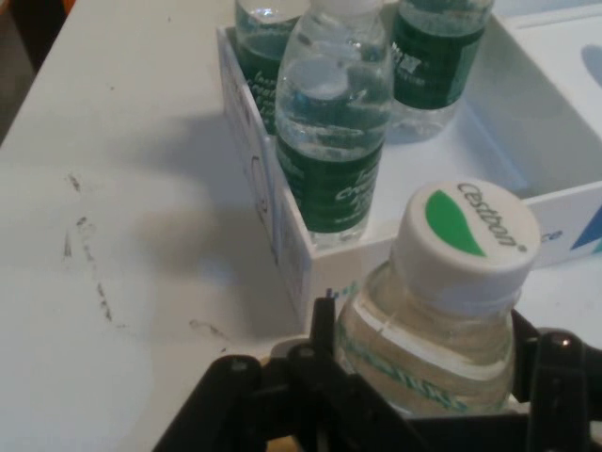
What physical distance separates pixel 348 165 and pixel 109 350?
170 millimetres

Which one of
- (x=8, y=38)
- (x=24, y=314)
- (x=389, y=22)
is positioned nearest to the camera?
(x=24, y=314)

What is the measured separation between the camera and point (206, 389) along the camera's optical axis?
4.71 inches

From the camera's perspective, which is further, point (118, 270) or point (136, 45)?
point (136, 45)

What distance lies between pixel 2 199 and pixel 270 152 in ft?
0.649

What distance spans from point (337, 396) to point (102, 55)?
450mm

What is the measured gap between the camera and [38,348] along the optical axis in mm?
323

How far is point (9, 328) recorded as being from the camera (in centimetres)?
32.9

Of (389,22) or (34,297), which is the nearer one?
(34,297)

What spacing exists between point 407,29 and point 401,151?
0.306 feet

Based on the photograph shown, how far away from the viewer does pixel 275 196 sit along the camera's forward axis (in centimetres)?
32.2

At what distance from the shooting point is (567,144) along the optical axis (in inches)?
14.51

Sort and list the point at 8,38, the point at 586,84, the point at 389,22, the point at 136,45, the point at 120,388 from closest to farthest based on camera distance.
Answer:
the point at 120,388 → the point at 586,84 → the point at 389,22 → the point at 136,45 → the point at 8,38

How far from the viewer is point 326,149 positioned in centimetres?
28.3

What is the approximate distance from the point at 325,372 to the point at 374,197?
29.2 cm

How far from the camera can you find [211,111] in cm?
45.0

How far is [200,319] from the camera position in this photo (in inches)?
13.36

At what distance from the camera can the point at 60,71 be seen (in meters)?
0.469

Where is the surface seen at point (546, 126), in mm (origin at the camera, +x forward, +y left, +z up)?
(385, -164, 66)

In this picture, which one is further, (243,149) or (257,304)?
(243,149)

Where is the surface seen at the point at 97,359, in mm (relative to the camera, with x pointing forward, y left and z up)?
(321, 114, -75)

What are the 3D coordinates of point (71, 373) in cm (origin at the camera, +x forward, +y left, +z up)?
(31.5, 12.7, -8.1)

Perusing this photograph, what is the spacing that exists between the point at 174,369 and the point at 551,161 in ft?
0.912
